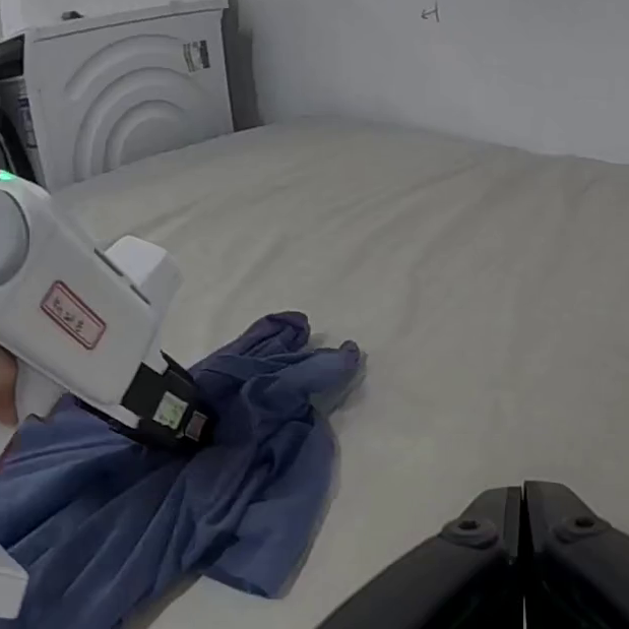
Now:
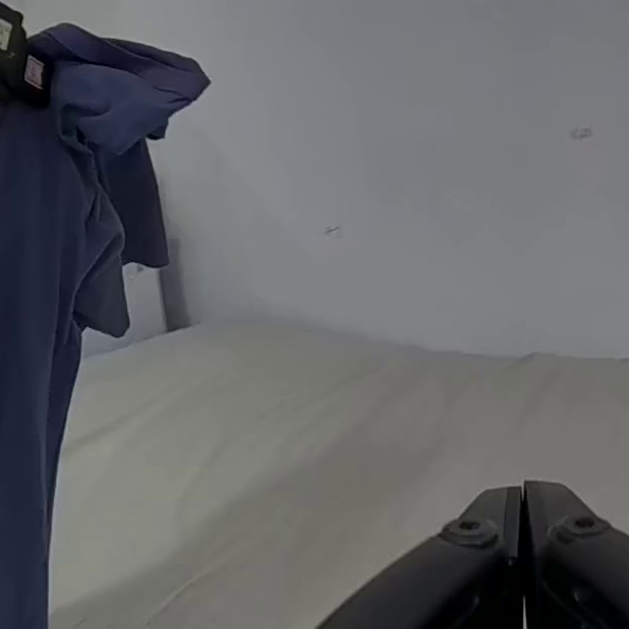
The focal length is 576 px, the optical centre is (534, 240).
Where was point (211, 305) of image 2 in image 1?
[285, 101]
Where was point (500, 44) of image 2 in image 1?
out of view
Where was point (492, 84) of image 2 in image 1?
out of view
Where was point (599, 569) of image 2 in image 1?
on the gripper
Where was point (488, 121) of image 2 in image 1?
out of view
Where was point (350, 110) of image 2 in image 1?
out of view
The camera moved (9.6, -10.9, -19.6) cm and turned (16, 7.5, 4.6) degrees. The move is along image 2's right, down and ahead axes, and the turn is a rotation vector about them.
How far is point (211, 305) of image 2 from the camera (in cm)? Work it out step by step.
Match in image 1: (285, 101)
Lens distortion: too large to triangulate
Depth by eye ≈ 160.5 cm
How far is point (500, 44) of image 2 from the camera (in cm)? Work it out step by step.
Match in image 1: out of view, so can't triangulate
Depth by eye ≈ 123.8 cm
